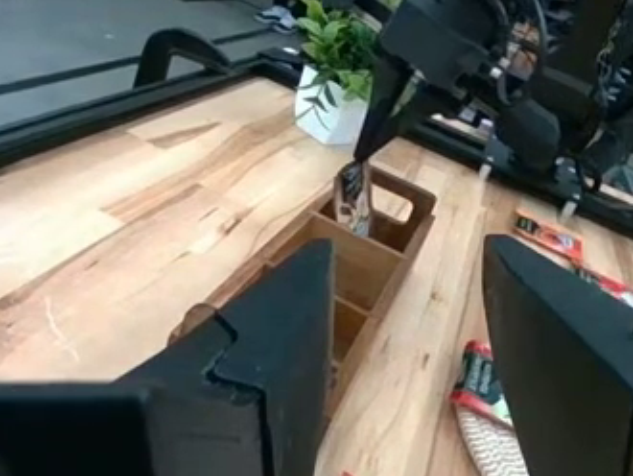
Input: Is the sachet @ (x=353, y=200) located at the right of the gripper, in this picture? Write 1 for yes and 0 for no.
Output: 0
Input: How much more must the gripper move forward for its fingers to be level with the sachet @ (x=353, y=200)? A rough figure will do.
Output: Roughly 29 cm.
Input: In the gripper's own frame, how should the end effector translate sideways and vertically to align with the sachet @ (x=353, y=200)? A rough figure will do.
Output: Left: 1 cm; down: 11 cm.
